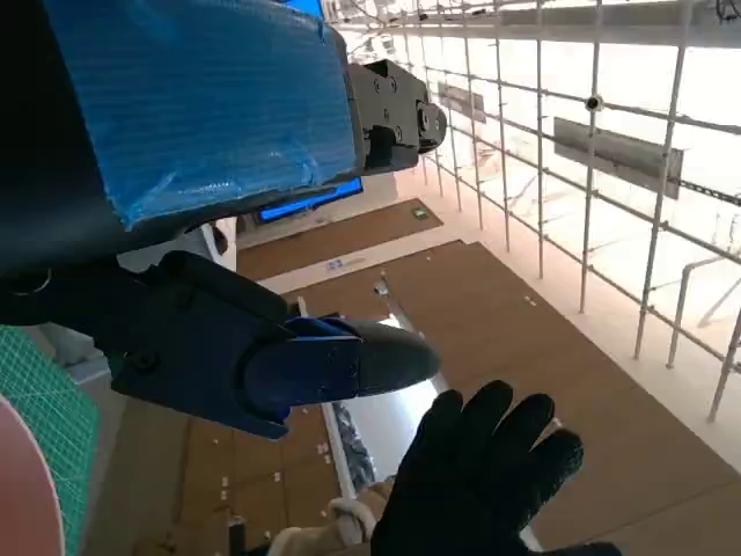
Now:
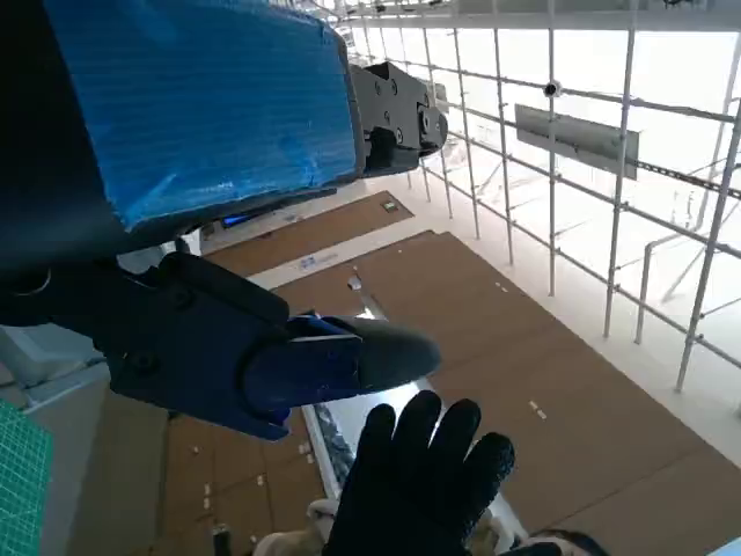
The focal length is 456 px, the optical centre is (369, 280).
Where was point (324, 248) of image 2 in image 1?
[352, 252]
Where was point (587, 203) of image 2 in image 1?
[624, 220]
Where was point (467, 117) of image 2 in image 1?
[504, 128]
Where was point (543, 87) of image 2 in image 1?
[585, 101]
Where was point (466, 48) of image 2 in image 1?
[507, 59]
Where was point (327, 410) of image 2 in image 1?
[346, 412]
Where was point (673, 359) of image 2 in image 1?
[707, 387]
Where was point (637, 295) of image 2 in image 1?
[672, 318]
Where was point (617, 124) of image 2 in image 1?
[661, 141]
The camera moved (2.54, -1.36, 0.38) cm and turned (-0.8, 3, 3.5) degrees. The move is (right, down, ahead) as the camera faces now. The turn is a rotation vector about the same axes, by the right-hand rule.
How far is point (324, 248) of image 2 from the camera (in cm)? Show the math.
Same point in image 1: (352, 252)
Lens distortion: small
With the camera's turn undone = (352, 252) rotated by (0.8, -3, -3.5) degrees = (326, 247)
Shift in x = 326 - 324 = 2 px, too small to triangulate
Depth by eye ~ 417.6 cm
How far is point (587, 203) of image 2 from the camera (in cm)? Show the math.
Same point in image 1: (624, 220)
Lens distortion: small
With the camera's turn undone = (624, 220) rotated by (0.8, -3, -3.5) degrees = (590, 201)
Shift in x = 590 - 587 = 3 px, too small to triangulate
Depth by eye ~ 307.4 cm
